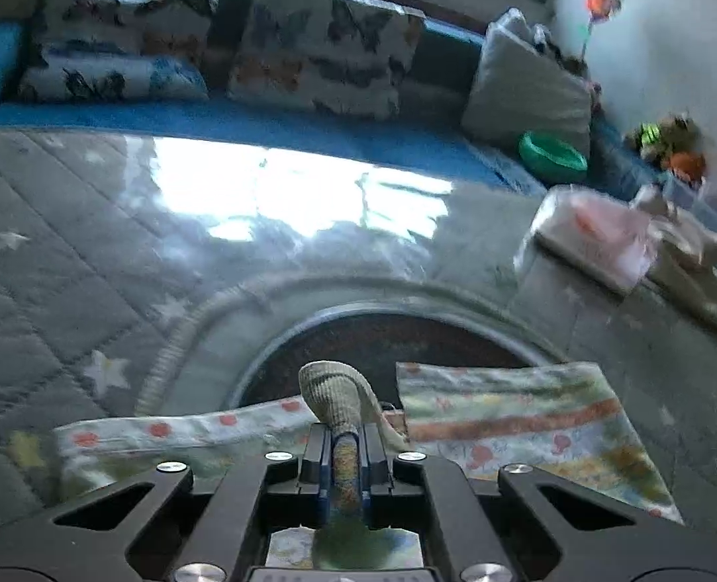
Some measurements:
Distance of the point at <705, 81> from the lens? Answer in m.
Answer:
Approximately 1.536 metres.
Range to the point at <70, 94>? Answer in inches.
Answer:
45.8 inches from the camera.
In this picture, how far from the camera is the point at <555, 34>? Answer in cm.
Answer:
Close to 237.8 centimetres.
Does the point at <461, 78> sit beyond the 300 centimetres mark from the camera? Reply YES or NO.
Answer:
NO
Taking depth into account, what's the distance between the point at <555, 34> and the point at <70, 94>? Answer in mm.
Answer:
It comes to 2461 millimetres.
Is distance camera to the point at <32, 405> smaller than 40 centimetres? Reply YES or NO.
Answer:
YES
